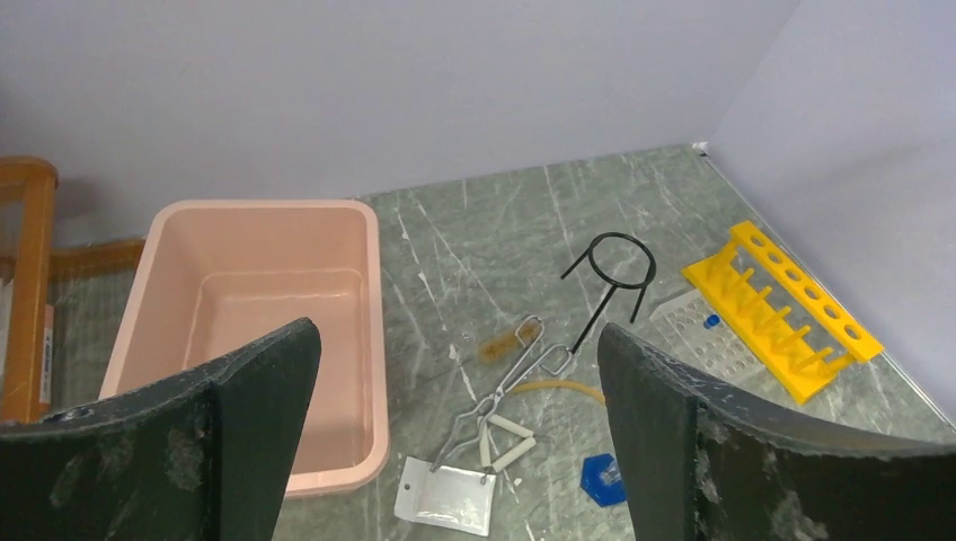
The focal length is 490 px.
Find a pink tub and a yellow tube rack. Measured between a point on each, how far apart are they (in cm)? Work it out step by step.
Pink tub: at (250, 264), depth ≈ 55.9 cm
Yellow tube rack: at (802, 366), depth ≈ 63.9 cm
Gap across the image ≈ 70.5 cm
Depth gap = 63.9 − 55.9 = 8.0 cm
Straight-line distance = √(gap across the image² + depth gap²) = √(70.5² + 8.0²) = 71.0 cm
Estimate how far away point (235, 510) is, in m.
0.098
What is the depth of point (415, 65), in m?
0.595
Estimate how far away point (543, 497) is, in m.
0.512
